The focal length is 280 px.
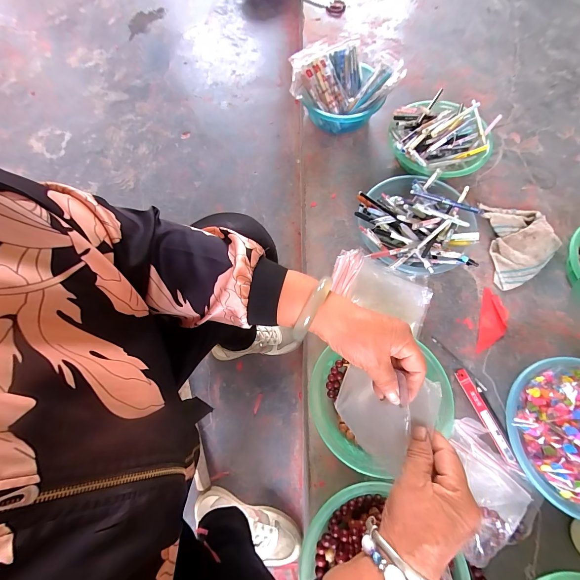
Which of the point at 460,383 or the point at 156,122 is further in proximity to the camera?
the point at 156,122

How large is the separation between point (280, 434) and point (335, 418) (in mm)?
243

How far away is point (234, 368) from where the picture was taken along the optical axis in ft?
2.455

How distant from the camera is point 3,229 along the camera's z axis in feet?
0.542

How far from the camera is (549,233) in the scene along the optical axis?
609 millimetres

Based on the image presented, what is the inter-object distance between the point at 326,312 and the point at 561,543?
0.615 meters

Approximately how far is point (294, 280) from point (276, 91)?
1.109 m

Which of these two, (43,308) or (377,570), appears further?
(377,570)

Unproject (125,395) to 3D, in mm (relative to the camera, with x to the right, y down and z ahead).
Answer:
(-130, 83, 221)

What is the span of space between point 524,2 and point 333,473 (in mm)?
1481

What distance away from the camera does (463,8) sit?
906 mm

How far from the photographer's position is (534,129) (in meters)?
0.753

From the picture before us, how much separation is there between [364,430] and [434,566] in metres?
0.131

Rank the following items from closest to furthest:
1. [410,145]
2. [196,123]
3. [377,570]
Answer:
[377,570] → [410,145] → [196,123]

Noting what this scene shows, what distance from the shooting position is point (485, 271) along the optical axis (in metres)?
0.624

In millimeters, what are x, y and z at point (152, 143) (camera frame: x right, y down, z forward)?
(-511, -544, 1043)

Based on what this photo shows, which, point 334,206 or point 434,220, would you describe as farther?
point 334,206

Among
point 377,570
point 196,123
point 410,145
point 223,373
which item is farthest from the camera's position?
point 196,123

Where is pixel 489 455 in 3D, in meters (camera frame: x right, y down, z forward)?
(0.347, 0.289, 0.489)

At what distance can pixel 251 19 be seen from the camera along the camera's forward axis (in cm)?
127.8

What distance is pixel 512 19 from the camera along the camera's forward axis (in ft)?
2.910

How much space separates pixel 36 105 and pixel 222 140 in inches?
36.12

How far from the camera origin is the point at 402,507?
226 millimetres
